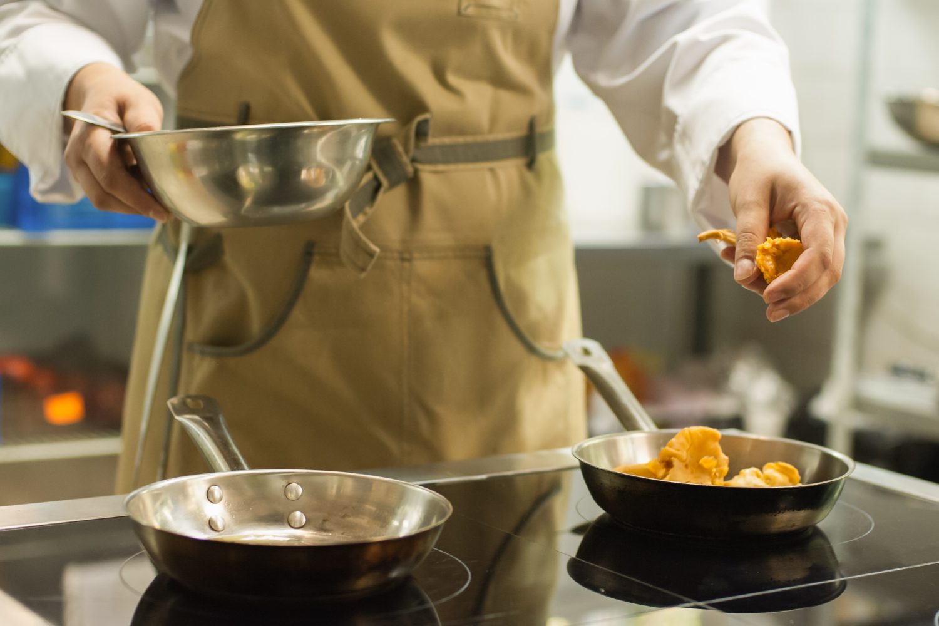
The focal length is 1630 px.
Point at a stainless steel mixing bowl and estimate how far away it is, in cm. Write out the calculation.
Position in the image: (255, 170)
Edge pixels: (144, 176), (367, 164)
Size in the image = sqrt((367 - 144)**2 + (176 - 164)**2) = 223 px
Real size ~ 18.4 cm
Distance from the camera = focal length * real size / size in the image = 1630 * 18.4 / 223 = 134.5 cm
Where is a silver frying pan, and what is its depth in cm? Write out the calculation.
Position in the image: (280, 523)
Edge pixels: (125, 500), (435, 543)
Size in the image = sqrt((435 - 125)**2 + (543 - 500)**2) = 313 px
Real size ~ 23.3 cm
Distance from the camera = focal length * real size / size in the image = 1630 * 23.3 / 313 = 121.3 cm
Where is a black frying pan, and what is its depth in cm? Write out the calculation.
Position in the image: (688, 496)
Edge pixels: (576, 446), (826, 513)
Size in the image = sqrt((826 - 576)**2 + (513 - 446)**2) = 259 px
Real size ~ 20.5 cm
Distance from the camera = focal length * real size / size in the image = 1630 * 20.5 / 259 = 129.0 cm
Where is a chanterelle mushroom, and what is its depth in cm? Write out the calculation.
Position in the image: (766, 251)
Edge pixels: (700, 234), (794, 260)
Size in the image = sqrt((794 - 700)**2 + (260 - 234)**2) = 98 px
Real size ~ 8.0 cm
Distance from the camera = focal length * real size / size in the image = 1630 * 8.0 / 98 = 133.1 cm
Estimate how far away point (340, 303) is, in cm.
166.1
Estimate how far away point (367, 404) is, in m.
1.672
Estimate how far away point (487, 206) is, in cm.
171.5
